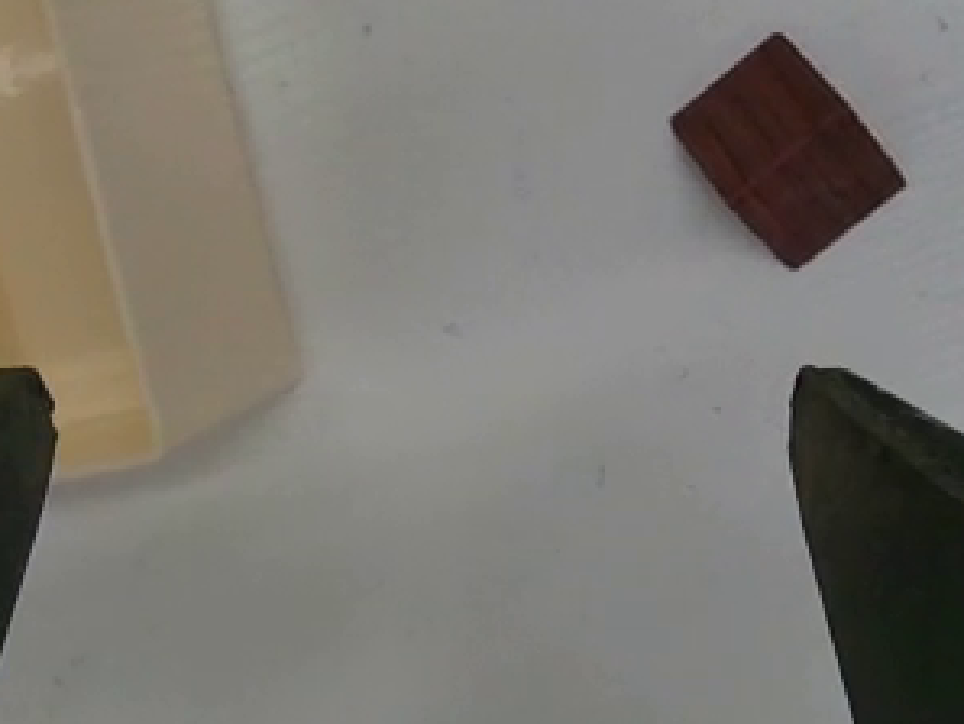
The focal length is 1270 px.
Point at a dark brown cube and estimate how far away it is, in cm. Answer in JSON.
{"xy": [784, 150], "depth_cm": 24.4}
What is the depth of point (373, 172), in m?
0.282
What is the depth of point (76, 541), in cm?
31.1
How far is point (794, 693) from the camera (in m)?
0.272
